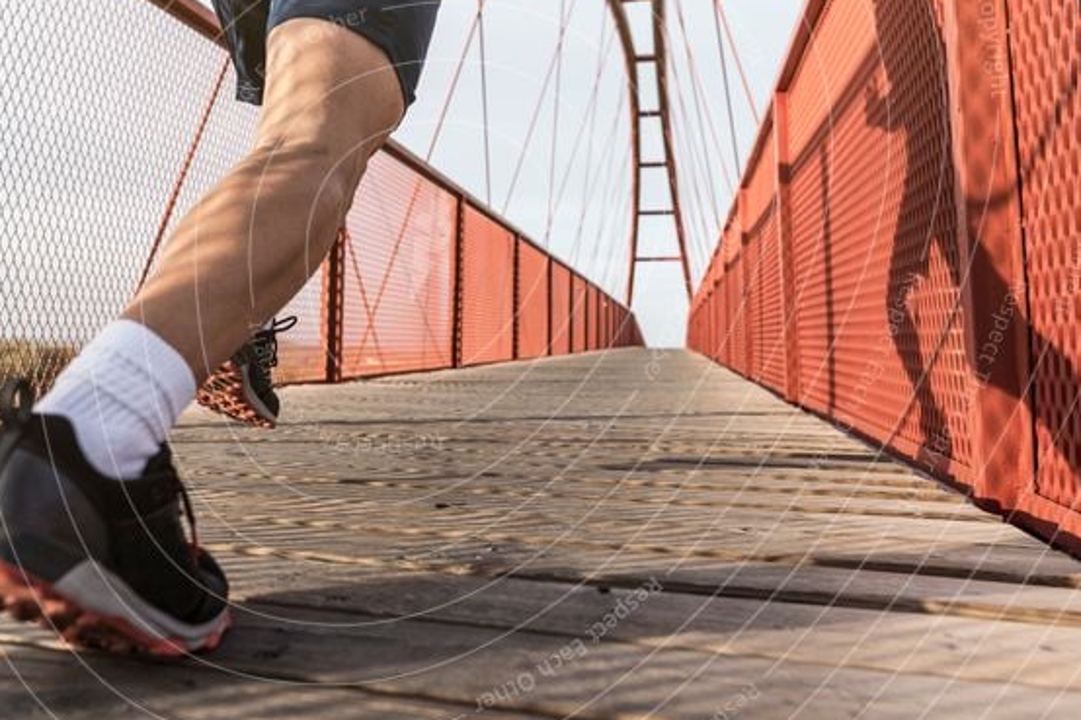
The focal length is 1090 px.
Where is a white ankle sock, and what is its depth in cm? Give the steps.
Pixel: (121, 397)
Edge pixels: (92, 465), (151, 332)
Apparent size = √((151 - 92)² + (465 - 332)²) = 145 px
True size ≈ 10.0 cm
Depth = focal length × true size / apparent size = 1090 × 10.0 / 145 = 75.2 cm
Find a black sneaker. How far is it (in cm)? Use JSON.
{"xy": [82, 543], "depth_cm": 70.1}
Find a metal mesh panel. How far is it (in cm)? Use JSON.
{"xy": [882, 182], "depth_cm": 209.7}
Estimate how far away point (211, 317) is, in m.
0.812
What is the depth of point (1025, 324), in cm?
126.6
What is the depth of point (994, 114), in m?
1.324
